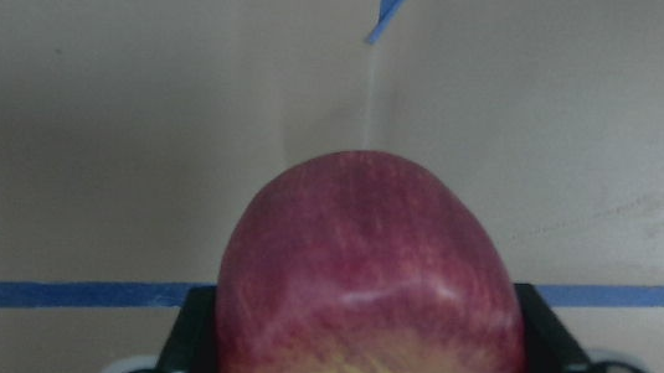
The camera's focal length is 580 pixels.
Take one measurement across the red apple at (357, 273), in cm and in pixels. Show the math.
True size ≈ 6.4 cm
Edges: (220, 273), (505, 273)
Size in pixels = 505 − 220 = 285 px
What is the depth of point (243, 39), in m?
0.202
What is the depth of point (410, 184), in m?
0.140
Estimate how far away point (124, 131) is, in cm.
20.2
